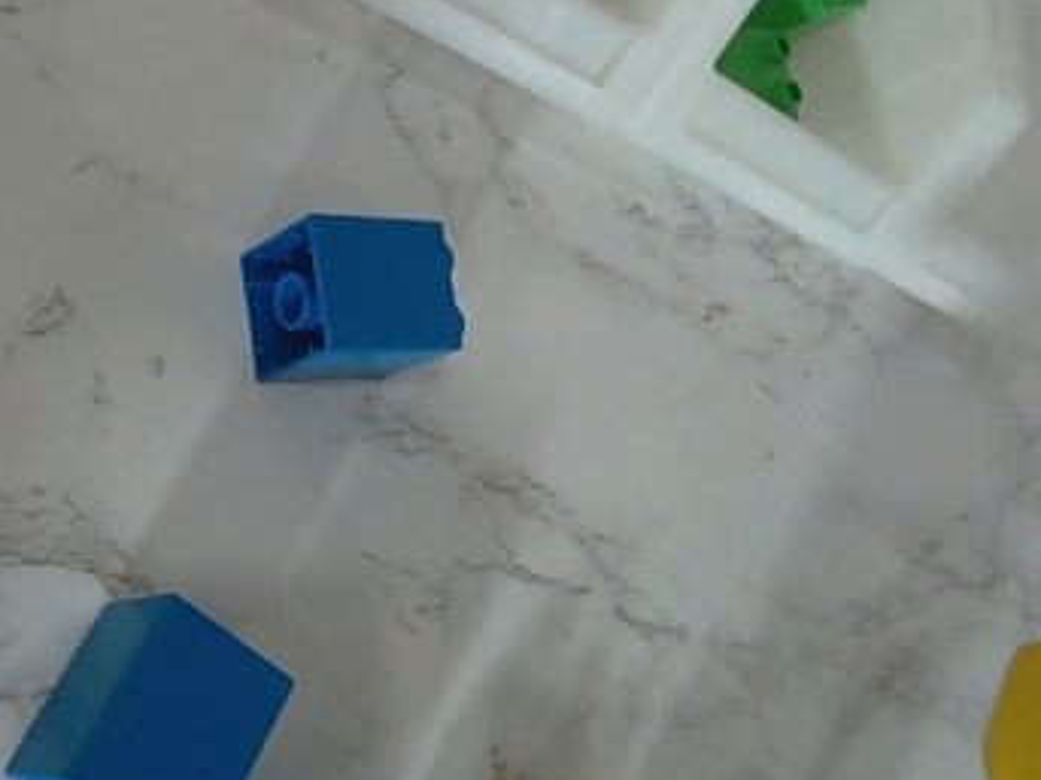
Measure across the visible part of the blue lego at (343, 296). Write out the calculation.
Real size: about 4.9 cm
Opposite edges: (247, 300), (454, 293)
Size in the image = sqrt((454 - 247)^2 + (300 - 293)^2) = 207 px
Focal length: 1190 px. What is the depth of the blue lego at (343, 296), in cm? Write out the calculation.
Depth = focal length * real size / size in the image = 1190 * 4.9 / 207 = 28.2 cm
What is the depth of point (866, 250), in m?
0.395
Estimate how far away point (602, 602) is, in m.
0.327
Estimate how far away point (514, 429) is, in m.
0.324
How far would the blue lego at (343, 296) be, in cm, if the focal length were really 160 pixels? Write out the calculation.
Depth = focal length * real size / size in the image = 160 * 4.9 / 207 = 3.8 cm
